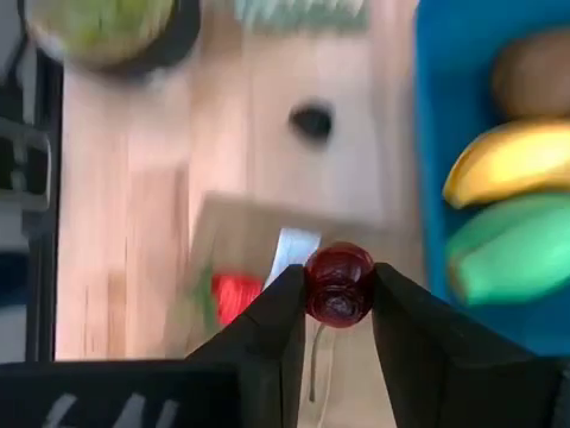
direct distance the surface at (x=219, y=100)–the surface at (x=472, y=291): 19.1 cm.
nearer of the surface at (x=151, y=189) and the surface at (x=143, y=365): The surface at (x=143, y=365).
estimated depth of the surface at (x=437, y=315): 7.2 cm.
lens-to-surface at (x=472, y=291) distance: 18.2 cm.
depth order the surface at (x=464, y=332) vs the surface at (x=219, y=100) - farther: The surface at (x=219, y=100).
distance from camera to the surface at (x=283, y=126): 24.4 cm.
